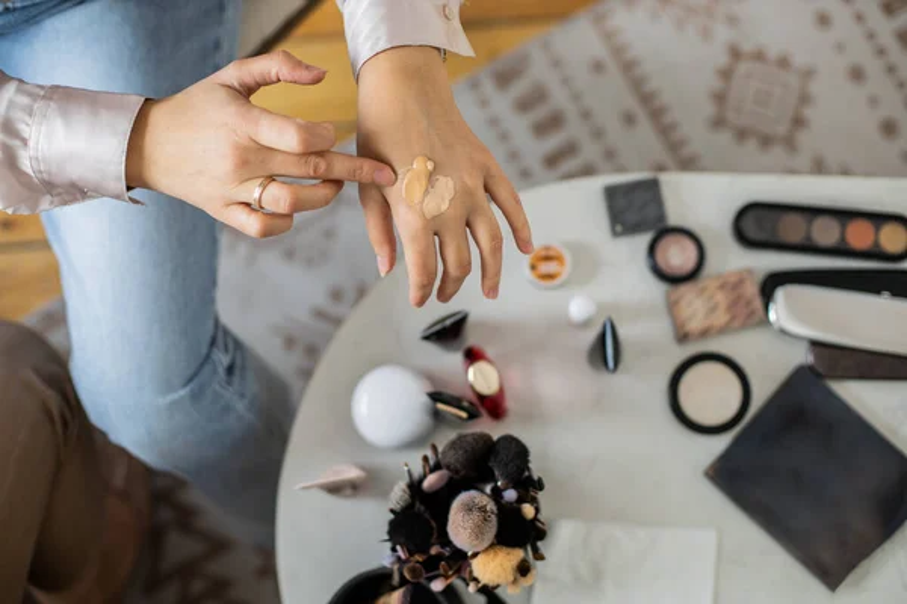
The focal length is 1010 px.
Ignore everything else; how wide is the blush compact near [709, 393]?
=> Roughly 7.4 cm.
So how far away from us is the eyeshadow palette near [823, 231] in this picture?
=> Roughly 93.5 cm.
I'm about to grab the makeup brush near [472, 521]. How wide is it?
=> Roughly 3.6 cm.
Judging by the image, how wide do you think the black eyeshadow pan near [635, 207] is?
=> Roughly 5.2 cm.
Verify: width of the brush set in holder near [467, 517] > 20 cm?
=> No.
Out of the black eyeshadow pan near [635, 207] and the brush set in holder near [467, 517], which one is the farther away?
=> The black eyeshadow pan.
